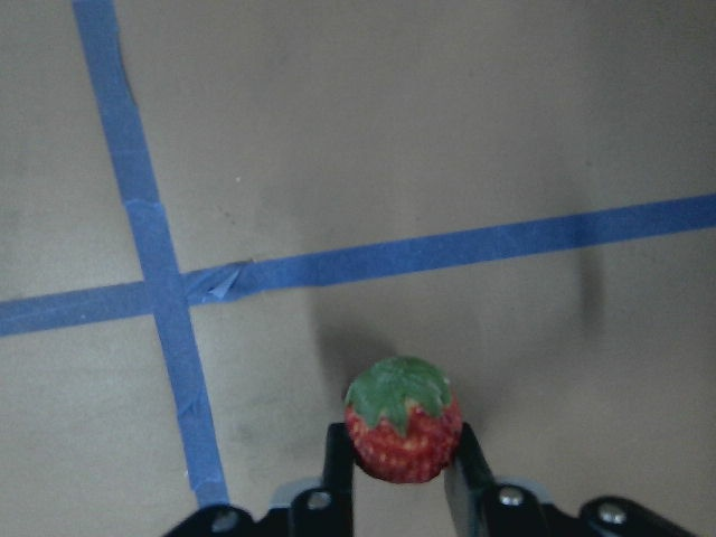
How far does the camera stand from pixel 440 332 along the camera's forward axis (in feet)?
0.517

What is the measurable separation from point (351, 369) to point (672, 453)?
0.114 metres

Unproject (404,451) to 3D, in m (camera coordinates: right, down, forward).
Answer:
(0.012, 0.047, 0.135)

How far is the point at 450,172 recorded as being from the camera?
0.479ft

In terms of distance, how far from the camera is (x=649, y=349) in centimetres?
16.4

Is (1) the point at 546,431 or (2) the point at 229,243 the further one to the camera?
(1) the point at 546,431

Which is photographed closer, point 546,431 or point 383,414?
point 383,414

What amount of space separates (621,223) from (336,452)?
105 millimetres

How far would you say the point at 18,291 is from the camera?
14.5cm

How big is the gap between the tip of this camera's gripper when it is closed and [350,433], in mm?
24

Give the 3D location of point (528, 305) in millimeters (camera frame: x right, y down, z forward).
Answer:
(51, 11, 158)

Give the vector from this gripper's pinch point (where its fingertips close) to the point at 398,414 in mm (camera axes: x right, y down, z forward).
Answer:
(-2, -20, -23)

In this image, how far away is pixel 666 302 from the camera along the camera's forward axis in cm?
16.1

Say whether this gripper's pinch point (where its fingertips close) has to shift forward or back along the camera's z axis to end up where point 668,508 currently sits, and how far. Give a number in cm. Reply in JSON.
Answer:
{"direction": "forward", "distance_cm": 2.0}

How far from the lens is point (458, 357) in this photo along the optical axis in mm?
160

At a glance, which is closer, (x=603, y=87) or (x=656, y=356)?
(x=603, y=87)

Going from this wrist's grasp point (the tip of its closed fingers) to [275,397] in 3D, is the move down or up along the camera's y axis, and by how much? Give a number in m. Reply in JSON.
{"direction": "up", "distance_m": 0.019}

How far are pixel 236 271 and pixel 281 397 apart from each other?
0.042 m

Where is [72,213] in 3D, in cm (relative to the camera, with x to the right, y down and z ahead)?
(-7.8, -1.6, 14.1)

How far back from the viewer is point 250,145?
140mm

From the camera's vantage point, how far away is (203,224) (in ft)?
0.474

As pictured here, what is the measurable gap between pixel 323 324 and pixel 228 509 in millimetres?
60

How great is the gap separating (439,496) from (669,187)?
12.0 centimetres

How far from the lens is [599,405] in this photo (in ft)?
0.551
